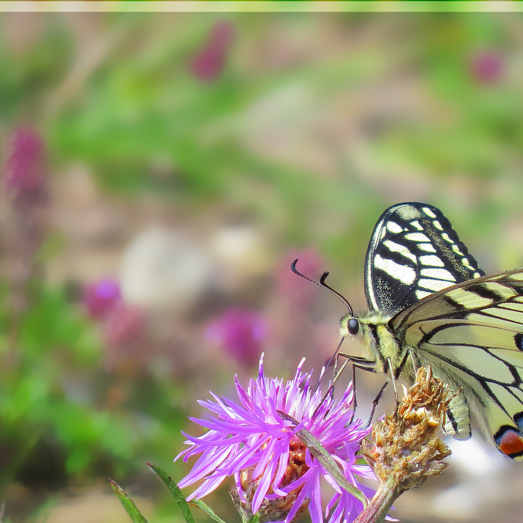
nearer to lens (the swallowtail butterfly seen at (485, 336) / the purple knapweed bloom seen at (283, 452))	purple knapweed bloom
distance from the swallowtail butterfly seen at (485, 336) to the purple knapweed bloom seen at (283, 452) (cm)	6
